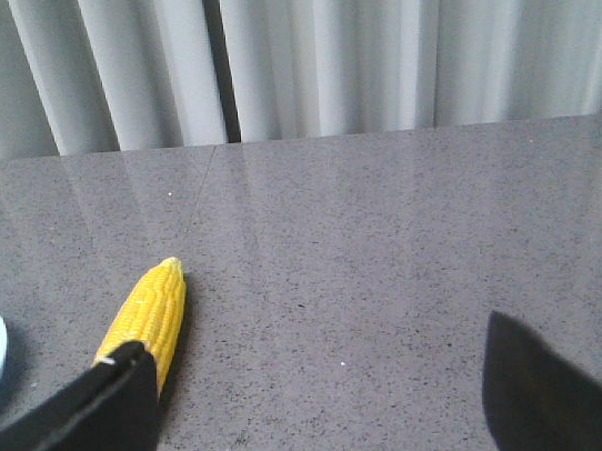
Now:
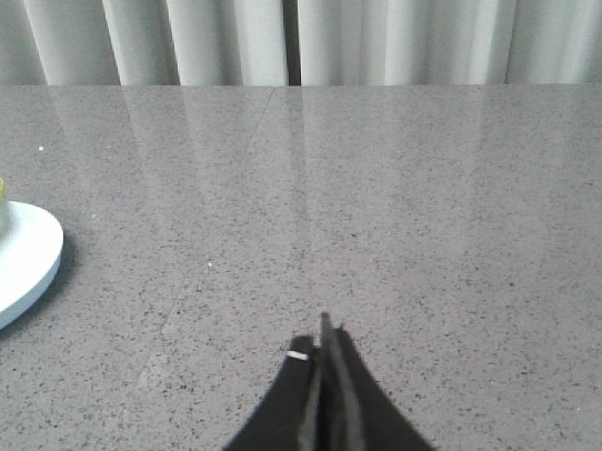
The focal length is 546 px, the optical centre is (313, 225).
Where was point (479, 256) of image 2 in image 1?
[418, 317]
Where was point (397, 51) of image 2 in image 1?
[329, 104]
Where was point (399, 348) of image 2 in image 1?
[350, 425]
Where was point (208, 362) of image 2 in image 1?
out of view
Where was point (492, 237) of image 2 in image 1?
[430, 295]
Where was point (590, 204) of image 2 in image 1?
[516, 252]
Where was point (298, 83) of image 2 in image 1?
[237, 140]
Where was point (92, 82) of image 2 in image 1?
[29, 154]
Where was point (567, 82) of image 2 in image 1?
[489, 121]
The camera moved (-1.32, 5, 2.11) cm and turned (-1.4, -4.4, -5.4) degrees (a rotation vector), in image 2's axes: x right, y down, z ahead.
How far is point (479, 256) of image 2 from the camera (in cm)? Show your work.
In image 1: (418, 317)
Lens distortion: small
With the camera's turn undone = (418, 317) rotated by (1.4, 4.4, 5.4) degrees = (453, 316)
Parallax in y = 316 - 256 = 60 px
Pixels from centre = 316 - 225 = 91 px
Depth = (focal length × move down - pixels from centre × move ahead) / parallax = (546 × 5 - 91 × 2.11) / 60 = (2730 - 192.01) / 60 = 2537.99 / 60 = 42.3 cm
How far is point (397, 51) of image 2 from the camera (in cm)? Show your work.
In image 1: (329, 104)
Lens distortion: small
With the camera's turn undone = (329, 104) rotated by (1.4, 4.4, 5.4) degrees = (383, 93)
Parallax in y = 93 - 51 = 42 px
Pixels from centre = 93 - 225 = -132 px
Depth = (focal length × move down - pixels from centre × move ahead) / parallax = (546 × 5 - (-132) × 2.11) / 42 = (2730 - (-278.52)) / 42 = 3008.52 / 42 = 71.6 cm
